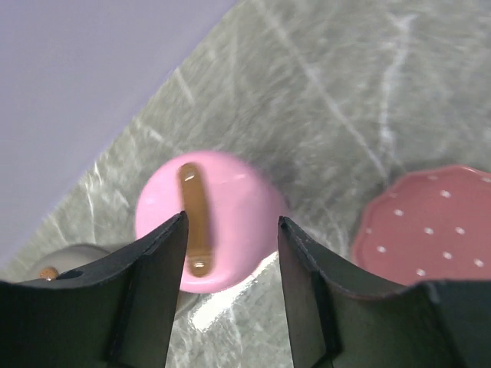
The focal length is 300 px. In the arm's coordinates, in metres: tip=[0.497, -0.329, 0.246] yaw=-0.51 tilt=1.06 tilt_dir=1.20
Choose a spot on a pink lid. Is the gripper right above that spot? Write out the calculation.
Pink lid: at (246, 206)
Where the gripper would land: (255, 225)
Offset right in the picture ≈ -0.006 m
Offset up in the picture ≈ 0.013 m
Picture right, in the arm's axes = (cos(yaw), sin(yaw)) = (cos(-0.51), sin(-0.51)) = (0.873, -0.488)
Picture up, in the arm's axes = (-sin(yaw), cos(yaw)) = (0.488, 0.873)
Move = offset right × picture right + offset up × picture up = -0.006 × (0.873, -0.488) + 0.013 × (0.488, 0.873) = (0.001, 0.014) m
Target = tip + move = (0.497, -0.329) + (0.001, 0.014) = (0.498, -0.315) m
Length of the move = √(0.001² + 0.014²) = 0.014 m
Lined up (within 0.02 m)? 0.014 < 0.02, so yes
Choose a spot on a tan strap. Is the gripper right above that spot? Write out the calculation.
Tan strap: at (193, 195)
Where the gripper would land: (255, 225)
Offset right in the picture ≈ -0.045 m
Offset up in the picture ≈ 0.021 m
Picture right, in the arm's axes = (cos(yaw), sin(yaw)) = (cos(-0.51), sin(-0.51)) = (0.873, -0.488)
Picture up, in the arm's axes = (-sin(yaw), cos(yaw)) = (0.488, 0.873)
Move = offset right × picture right + offset up × picture up = -0.045 × (0.873, -0.488) + 0.021 × (0.488, 0.873) = (-0.029, 0.040) m
Target = tip + move = (0.497, -0.329) + (-0.029, 0.040) = (0.468, -0.289) m
Length of the move = √((-0.029)² + 0.040²) = 0.049 m
Lined up (within 0.02 m)? 0.049 ≥ 0.02, so no
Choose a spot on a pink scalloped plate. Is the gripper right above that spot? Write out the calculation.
Pink scalloped plate: at (425, 230)
Where the gripper would land: (255, 225)
Offset right in the picture ≈ 0.151 m
Offset up in the picture ≈ 0.000 m
Picture right, in the arm's axes = (cos(yaw), sin(yaw)) = (cos(-0.51), sin(-0.51)) = (0.873, -0.488)
Picture up, in the arm's axes = (-sin(yaw), cos(yaw)) = (0.488, 0.873)
Move = offset right × picture right + offset up × picture up = 0.151 × (0.873, -0.488) + 0.000 × (0.488, 0.873) = (0.132, -0.074) m
Target = tip + move = (0.497, -0.329) + (0.132, -0.074) = (0.629, -0.403) m
Length of the move = √(0.132² + (-0.074)²) = 0.151 m
Lined up (within 0.02 m)? 0.151 ≥ 0.02, so no
